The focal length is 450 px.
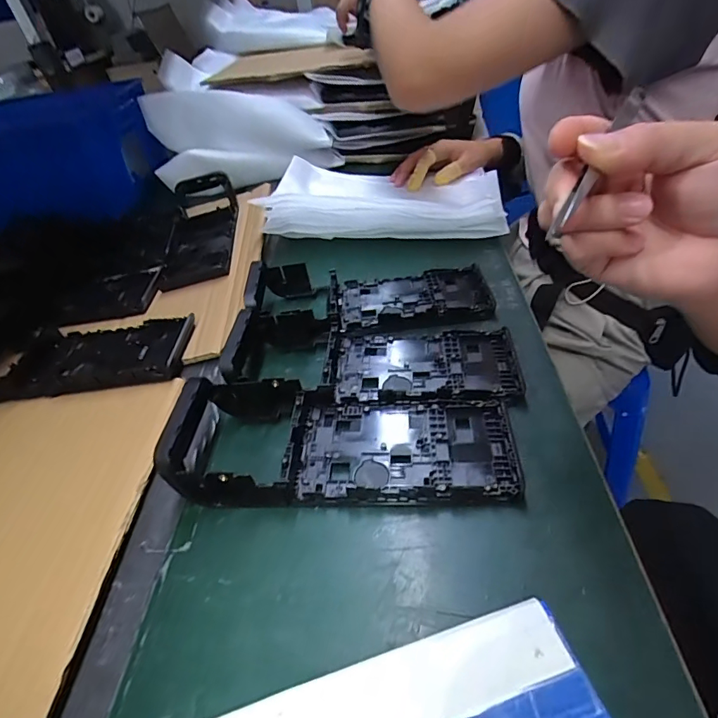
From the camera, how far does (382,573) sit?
245mm

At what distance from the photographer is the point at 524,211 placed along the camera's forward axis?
747 mm

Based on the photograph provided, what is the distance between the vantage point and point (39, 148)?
2.075 feet

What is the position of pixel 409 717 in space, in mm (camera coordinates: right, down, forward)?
(22, 154, 192)

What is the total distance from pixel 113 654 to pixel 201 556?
59 mm

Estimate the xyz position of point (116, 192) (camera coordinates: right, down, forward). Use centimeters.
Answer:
(-39.0, -26.8, 71.8)

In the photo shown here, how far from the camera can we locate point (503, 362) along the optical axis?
34.7cm

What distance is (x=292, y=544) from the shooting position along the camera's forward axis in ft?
0.862

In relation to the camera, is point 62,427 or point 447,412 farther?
point 62,427

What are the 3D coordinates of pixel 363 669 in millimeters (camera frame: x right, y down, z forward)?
(2, 144, 207)

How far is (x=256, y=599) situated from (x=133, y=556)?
0.278 feet

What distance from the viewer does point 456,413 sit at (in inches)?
12.19

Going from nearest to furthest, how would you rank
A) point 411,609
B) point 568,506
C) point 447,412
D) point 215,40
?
point 411,609 < point 568,506 < point 447,412 < point 215,40

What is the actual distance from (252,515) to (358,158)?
2.018ft

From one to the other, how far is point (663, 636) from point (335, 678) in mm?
155

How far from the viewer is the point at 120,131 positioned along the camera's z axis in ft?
2.261

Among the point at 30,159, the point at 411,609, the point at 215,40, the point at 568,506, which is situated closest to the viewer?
the point at 411,609

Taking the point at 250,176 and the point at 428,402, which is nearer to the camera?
the point at 428,402

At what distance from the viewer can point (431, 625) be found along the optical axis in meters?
0.222

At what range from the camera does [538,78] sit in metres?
0.444

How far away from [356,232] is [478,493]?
1.099 ft

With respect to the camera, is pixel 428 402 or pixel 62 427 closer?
pixel 428 402

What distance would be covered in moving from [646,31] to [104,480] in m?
0.666
